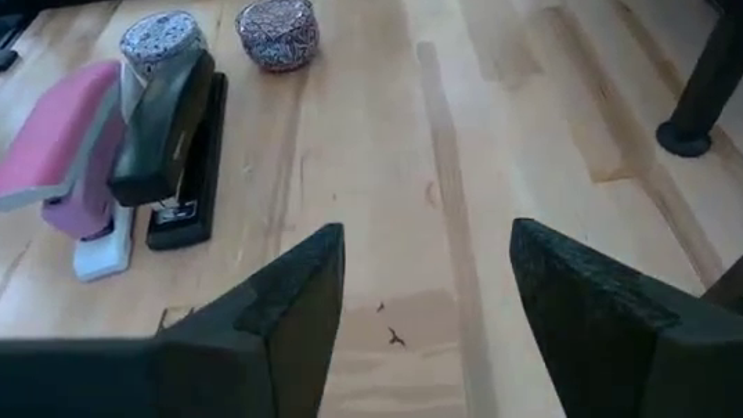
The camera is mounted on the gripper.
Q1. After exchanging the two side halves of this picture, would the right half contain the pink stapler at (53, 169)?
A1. Yes

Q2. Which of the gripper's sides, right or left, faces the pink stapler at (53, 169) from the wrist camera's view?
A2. Left

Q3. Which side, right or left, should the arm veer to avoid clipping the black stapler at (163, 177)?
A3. Right

